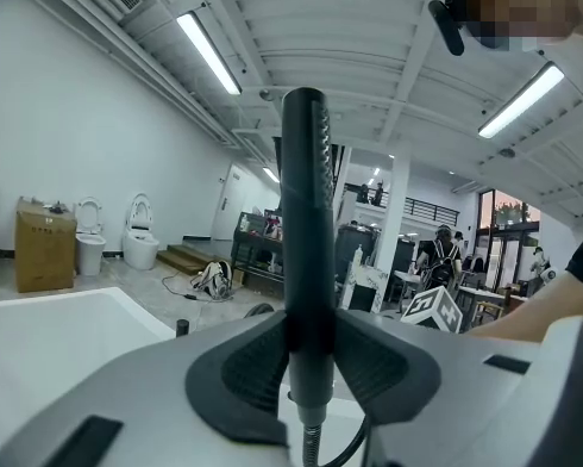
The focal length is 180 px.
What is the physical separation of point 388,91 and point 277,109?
1510 millimetres

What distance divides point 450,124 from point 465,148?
2.038 ft

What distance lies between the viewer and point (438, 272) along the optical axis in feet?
5.110

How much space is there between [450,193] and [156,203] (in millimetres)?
9532

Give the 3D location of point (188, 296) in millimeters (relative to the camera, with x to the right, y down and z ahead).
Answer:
(-1164, 708, 1853)

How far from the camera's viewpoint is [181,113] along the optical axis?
94.61 inches

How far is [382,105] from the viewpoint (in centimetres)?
177.5

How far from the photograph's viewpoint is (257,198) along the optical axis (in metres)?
5.389

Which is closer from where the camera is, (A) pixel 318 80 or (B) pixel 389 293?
(A) pixel 318 80

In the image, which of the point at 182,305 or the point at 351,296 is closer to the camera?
the point at 182,305

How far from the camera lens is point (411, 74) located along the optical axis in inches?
42.67

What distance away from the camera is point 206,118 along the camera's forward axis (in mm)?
2502

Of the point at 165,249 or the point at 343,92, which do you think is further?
the point at 165,249

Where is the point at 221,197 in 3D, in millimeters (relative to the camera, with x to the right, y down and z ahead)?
(-1676, -858, 4137)

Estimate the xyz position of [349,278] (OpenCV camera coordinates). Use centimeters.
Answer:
(67.0, 53.0, 200.8)

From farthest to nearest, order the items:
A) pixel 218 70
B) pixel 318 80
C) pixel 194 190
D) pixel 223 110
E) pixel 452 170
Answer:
1. pixel 194 190
2. pixel 223 110
3. pixel 452 170
4. pixel 318 80
5. pixel 218 70

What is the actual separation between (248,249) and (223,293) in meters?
0.885

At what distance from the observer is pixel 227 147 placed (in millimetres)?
3697

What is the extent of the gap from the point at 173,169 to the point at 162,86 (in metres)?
1.313

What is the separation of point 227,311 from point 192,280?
2.297ft

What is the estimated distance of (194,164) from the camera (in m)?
3.081

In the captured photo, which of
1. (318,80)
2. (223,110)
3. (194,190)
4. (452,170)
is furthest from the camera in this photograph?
(194,190)

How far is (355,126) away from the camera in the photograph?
2.394m
